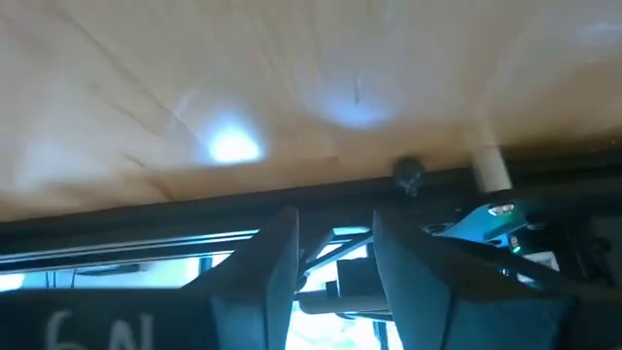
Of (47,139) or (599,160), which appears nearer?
(47,139)

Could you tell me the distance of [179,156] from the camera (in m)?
0.116

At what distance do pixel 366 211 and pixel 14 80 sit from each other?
0.422 feet

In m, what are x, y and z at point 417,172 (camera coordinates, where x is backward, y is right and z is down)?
(-0.134, 0.045, -0.001)

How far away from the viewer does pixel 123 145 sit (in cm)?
10.8

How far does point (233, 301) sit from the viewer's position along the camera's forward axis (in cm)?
3.8

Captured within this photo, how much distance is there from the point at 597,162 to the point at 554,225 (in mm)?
33

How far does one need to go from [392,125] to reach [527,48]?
0.140 feet

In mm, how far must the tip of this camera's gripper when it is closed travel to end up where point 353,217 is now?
40

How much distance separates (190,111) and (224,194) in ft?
0.244

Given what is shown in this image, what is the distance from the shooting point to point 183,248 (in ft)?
0.611

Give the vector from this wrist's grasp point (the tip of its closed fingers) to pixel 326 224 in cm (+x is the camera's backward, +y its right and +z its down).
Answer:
(-4.0, -0.4, 0.5)

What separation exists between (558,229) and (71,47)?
0.636 ft

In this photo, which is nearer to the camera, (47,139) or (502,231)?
(47,139)

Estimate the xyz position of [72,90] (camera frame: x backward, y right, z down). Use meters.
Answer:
(-0.080, -0.062, -0.022)

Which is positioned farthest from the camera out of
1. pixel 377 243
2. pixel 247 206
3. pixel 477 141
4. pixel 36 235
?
pixel 36 235

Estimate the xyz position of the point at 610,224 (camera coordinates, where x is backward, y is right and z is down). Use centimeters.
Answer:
(-13.1, 12.6, 2.1)

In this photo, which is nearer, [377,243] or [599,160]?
[377,243]

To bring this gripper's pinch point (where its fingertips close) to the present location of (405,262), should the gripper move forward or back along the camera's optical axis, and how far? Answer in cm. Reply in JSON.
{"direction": "back", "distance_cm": 2.9}

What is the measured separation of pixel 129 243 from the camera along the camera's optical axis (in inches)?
6.91

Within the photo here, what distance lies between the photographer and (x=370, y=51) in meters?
0.075

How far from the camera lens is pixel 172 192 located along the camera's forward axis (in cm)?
15.4

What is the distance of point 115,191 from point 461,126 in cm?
15.4

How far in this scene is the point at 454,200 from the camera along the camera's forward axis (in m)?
0.139

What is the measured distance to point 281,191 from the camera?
6.18 inches

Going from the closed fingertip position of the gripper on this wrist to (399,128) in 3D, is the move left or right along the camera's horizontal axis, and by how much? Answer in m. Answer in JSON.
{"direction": "right", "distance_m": 0.021}

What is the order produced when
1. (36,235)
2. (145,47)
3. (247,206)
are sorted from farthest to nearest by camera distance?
(36,235)
(247,206)
(145,47)
